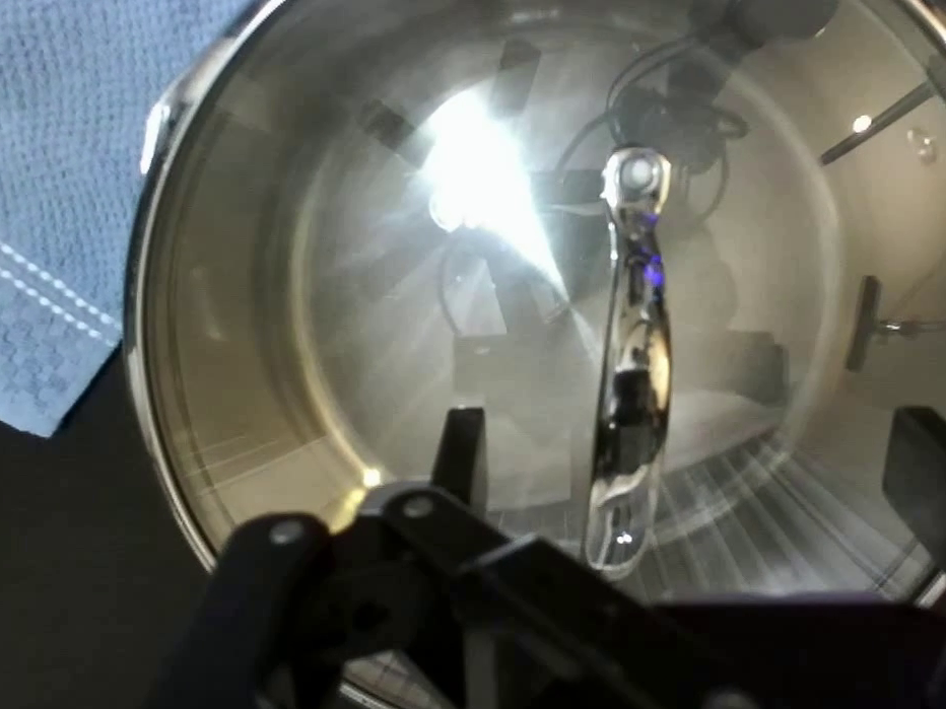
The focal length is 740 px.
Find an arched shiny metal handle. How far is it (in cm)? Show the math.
Pixel: (637, 354)
Edges: (601, 360), (672, 365)
Apparent size = sqrt((672 - 601)^2 + (365 - 360)^2) = 71 px
Real size: about 1.5 cm
Depth = focal length * real size / apparent size = 740 * 1.5 / 71 = 15.6 cm
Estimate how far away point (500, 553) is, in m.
0.097
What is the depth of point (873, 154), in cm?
26.1
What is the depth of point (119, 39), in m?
0.275
